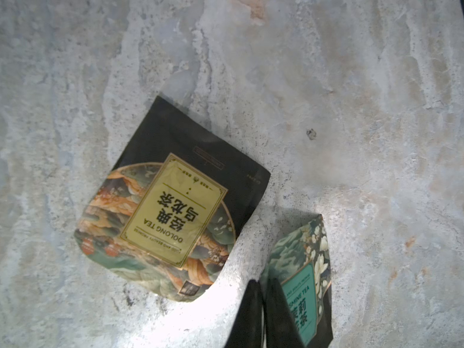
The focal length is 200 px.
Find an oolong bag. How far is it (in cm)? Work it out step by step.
Pixel: (172, 205)
Opposite edges: (128, 279), (218, 138)
Size in pixels = sqrt((218 - 128)^2 + (279 - 138)^2) = 167 px
Physical size ≈ 8.9 cm
Depth = focal length * physical size / size in pixels = 200 * 8.9 / 167 = 10.7 cm
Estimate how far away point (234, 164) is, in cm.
11.8
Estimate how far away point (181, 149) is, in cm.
11.1
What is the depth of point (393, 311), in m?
0.169
